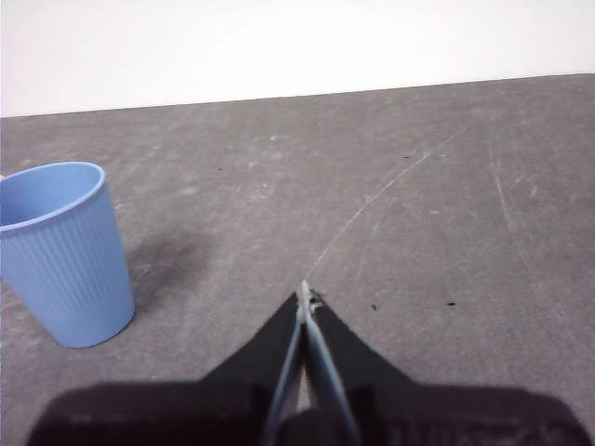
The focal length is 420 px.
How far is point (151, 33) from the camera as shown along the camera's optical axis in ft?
2.196

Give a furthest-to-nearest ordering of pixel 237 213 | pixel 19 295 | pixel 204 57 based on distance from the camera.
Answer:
pixel 204 57 → pixel 237 213 → pixel 19 295

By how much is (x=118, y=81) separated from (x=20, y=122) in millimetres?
191

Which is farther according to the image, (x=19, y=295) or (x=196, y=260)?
(x=196, y=260)

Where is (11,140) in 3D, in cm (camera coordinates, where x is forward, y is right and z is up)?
(65.5, -45.7, 12.7)

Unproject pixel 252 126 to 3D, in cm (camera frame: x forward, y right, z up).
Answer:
(61.2, -7.7, 13.9)

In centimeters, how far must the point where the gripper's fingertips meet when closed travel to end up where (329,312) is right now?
2.2

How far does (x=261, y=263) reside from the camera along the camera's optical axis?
34.3cm

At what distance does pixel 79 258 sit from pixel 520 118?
1.730 ft

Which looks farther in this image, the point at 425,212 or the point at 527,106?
the point at 527,106

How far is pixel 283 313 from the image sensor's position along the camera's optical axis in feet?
0.366

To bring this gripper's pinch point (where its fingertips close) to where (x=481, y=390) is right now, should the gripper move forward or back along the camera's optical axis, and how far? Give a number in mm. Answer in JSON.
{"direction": "back", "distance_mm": 76}

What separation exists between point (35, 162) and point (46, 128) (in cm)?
15.1

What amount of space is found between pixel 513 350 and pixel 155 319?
0.773ft

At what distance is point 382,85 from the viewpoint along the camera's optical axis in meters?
0.693

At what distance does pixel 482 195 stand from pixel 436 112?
23.2cm

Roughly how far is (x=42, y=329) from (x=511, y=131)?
1.700 ft

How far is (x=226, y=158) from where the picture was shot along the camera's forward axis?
1.727 ft

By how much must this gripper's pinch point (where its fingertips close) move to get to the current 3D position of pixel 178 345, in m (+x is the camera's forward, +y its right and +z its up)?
(0.144, -0.083, -0.056)

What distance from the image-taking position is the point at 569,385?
228 mm

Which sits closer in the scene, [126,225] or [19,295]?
[19,295]

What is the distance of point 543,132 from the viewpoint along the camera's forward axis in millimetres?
499

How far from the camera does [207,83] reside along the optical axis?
70.9 centimetres

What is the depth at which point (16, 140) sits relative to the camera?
653mm

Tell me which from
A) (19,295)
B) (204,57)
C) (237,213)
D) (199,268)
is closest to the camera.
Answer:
(19,295)

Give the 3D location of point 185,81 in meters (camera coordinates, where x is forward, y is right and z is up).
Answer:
(0.709, -0.201, 0.237)

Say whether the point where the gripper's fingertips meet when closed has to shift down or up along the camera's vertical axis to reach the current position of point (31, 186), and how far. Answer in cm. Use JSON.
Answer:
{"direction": "up", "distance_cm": 4.8}
